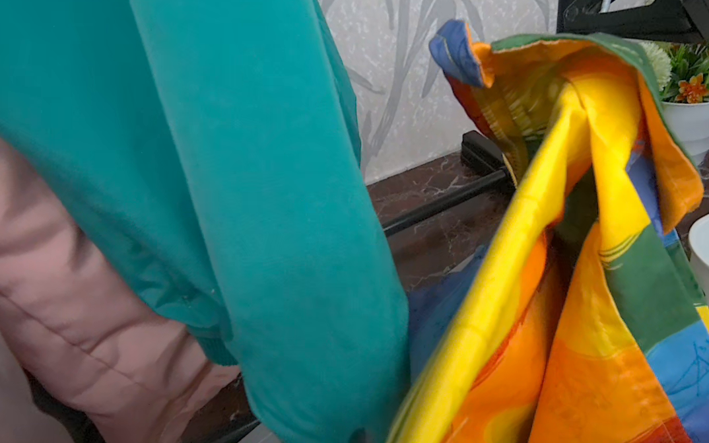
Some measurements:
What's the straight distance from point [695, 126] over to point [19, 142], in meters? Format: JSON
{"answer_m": 0.630}
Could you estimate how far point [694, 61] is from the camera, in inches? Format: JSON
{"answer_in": 20.1}
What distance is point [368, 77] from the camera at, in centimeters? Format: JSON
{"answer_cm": 65.2}
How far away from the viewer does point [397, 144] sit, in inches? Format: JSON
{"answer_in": 28.5}
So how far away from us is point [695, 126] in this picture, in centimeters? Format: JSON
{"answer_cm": 50.1}
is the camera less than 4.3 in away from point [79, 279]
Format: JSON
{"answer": false}
